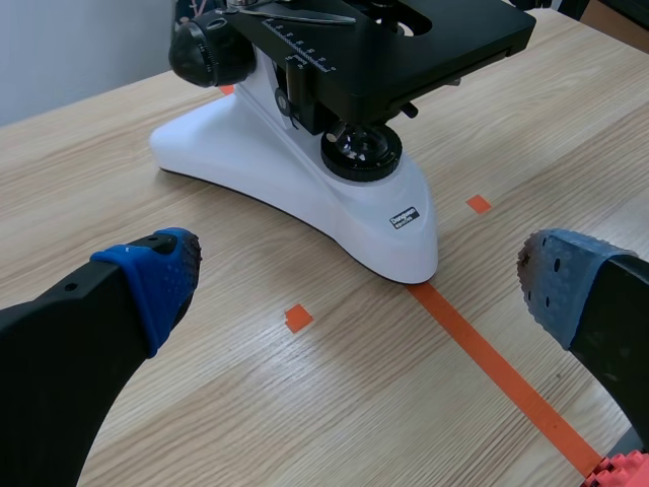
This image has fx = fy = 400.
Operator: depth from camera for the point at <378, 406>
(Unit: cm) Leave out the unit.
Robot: 28.7
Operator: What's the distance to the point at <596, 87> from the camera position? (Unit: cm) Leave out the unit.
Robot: 52.9
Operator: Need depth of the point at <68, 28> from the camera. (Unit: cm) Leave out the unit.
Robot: 112.4
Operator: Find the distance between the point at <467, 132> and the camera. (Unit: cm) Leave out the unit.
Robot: 46.7
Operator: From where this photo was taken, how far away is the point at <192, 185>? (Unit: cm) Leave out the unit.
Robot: 40.7
